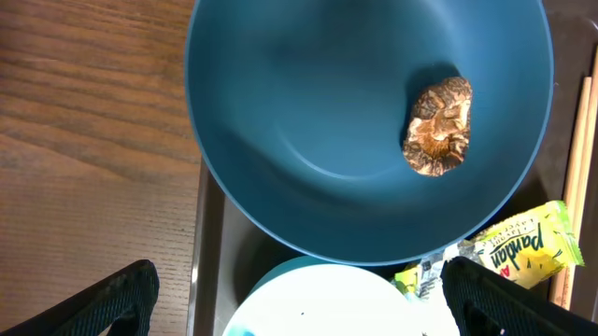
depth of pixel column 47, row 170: 190 mm
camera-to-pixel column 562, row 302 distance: 231 mm
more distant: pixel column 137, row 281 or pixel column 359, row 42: pixel column 359, row 42
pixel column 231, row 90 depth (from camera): 177 mm
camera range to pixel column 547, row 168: 226 mm
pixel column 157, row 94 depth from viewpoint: 193 mm
